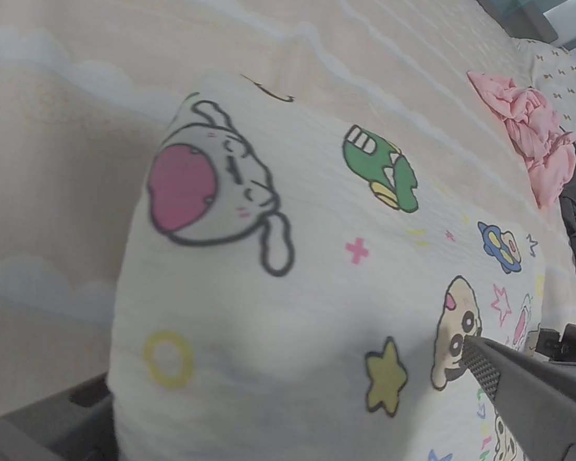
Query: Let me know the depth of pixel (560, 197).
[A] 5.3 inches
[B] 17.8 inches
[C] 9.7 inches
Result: B
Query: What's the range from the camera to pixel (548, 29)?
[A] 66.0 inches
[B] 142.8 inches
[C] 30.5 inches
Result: C
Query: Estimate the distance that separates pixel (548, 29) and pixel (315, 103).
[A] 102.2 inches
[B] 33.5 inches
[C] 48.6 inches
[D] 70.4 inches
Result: D
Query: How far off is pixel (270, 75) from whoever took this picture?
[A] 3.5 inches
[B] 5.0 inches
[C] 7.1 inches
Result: B
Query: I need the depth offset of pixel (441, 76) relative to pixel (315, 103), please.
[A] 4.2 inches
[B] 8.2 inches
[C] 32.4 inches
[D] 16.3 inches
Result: A
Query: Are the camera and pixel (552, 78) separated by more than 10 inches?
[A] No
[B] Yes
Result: B
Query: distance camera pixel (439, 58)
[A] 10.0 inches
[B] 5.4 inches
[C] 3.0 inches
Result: A
